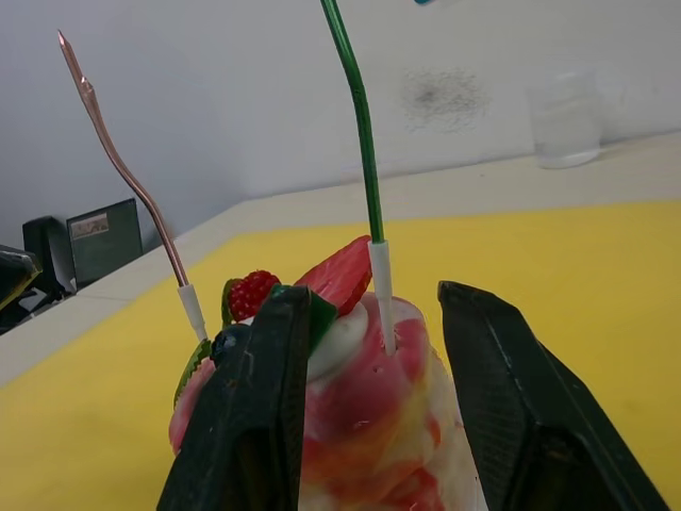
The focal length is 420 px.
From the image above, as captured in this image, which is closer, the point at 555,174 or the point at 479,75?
the point at 555,174

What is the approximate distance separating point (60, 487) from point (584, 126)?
20.93 inches

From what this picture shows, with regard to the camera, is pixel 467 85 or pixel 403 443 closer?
pixel 403 443

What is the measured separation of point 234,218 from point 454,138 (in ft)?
1.33

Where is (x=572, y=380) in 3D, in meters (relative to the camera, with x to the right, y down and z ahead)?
(0.037, 0.020, 0.065)

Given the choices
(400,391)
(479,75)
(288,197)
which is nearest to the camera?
(400,391)

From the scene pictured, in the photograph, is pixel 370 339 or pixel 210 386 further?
pixel 370 339

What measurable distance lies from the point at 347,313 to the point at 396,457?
0.132ft

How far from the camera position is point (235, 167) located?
86.9cm

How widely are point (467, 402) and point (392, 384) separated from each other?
26 millimetres

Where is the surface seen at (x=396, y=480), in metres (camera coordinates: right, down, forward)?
(0.015, 0.061, 0.109)

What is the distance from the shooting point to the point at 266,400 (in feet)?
0.20

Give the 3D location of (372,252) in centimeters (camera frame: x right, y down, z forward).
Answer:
(0.8, 0.0, 10.4)

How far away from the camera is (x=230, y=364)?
0.223 ft

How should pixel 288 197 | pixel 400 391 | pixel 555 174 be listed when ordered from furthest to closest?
pixel 288 197
pixel 555 174
pixel 400 391

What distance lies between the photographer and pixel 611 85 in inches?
18.27

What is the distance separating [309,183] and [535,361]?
737 mm

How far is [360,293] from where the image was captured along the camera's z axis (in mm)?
124

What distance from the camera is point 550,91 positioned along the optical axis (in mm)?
489

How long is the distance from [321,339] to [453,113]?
53.8 cm

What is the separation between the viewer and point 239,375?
0.07 metres

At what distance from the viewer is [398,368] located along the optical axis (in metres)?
0.11

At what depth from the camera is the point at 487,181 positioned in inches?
19.44
